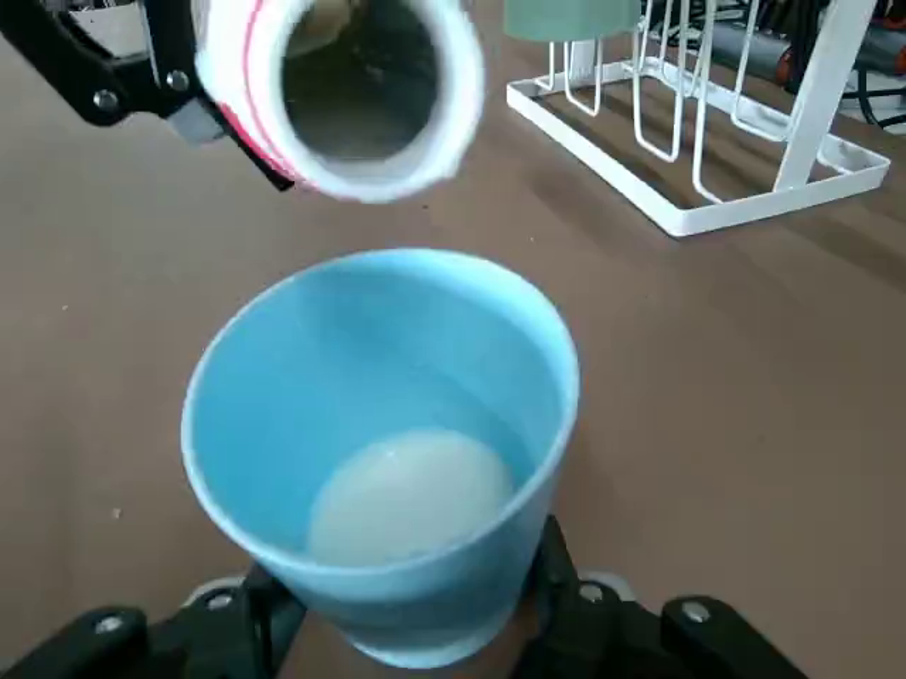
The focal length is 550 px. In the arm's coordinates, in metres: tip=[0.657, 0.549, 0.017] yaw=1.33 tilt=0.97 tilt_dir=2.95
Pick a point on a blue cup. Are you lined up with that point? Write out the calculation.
Blue cup: pixel (384, 453)
Going straight down, the gripper lands at: (424, 533)
Gap right in the picture ≈ -0.011 m
Gap up in the picture ≈ 0.017 m
Picture right, in the arm's axes = (cos(yaw), sin(yaw)) = (cos(1.33), sin(1.33)) = (0.238, 0.971)
Picture up, in the arm's axes = (-sin(yaw), cos(yaw)) = (-0.971, 0.238)
Move = gap right * picture right + gap up * picture up = -0.011 * (0.238, 0.971) + 0.017 * (-0.971, 0.238) = (-0.019, -0.007) m
Goal = tip + move = (0.657, 0.549) + (-0.019, -0.007) = (0.638, 0.542) m
Distance to move = sqrt((-0.019)^2 + (-0.007)^2) = 0.02025 m
Lined up (within 0.02 m)? 0.02025 >= 0.02, so no
